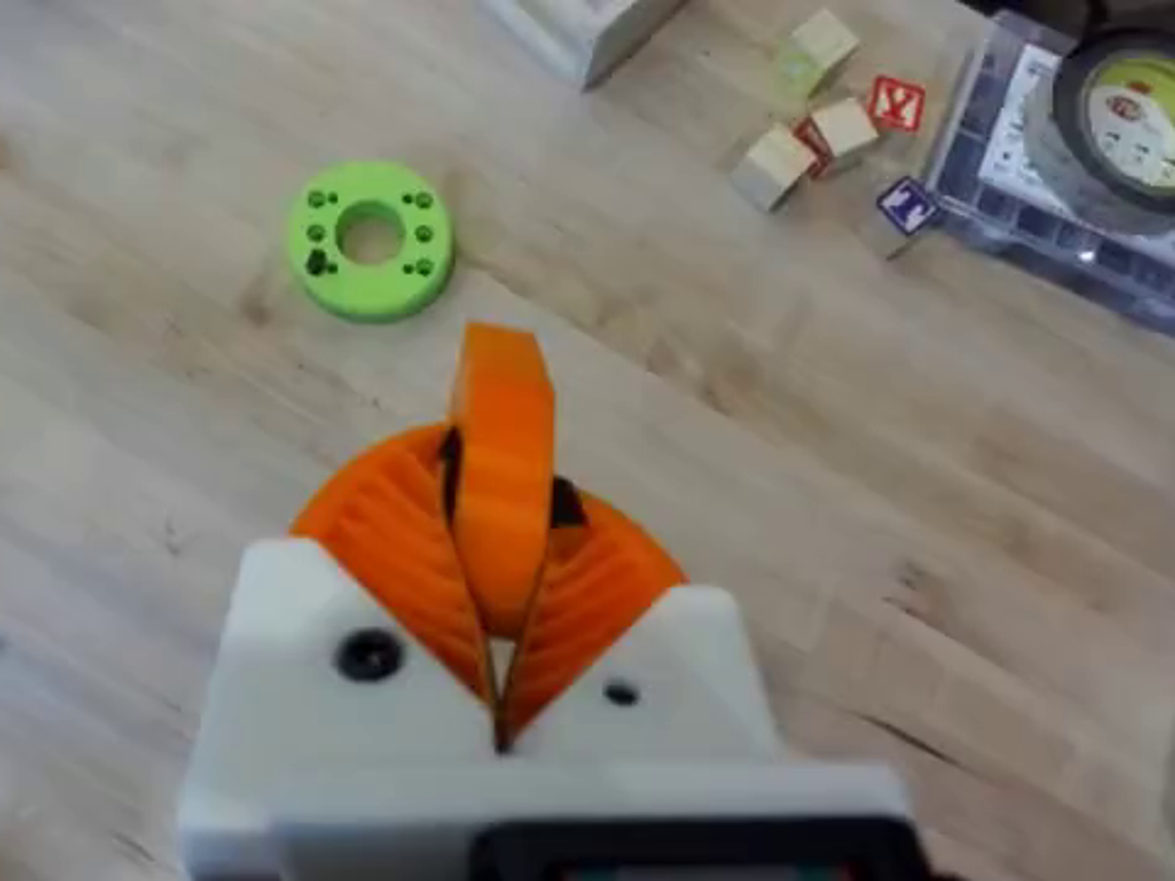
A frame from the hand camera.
Question: Do you know how wide the green disc at <368, 292> is?
Answer: 85 millimetres

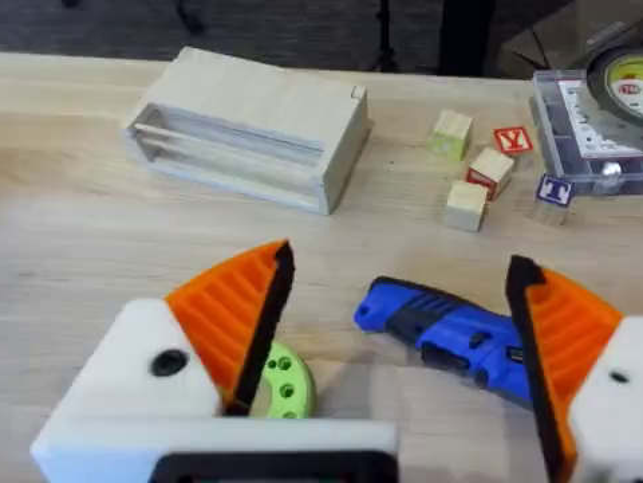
Question: Do you know how wide the wooden box at <241, 125> is?
Answer: 119 millimetres

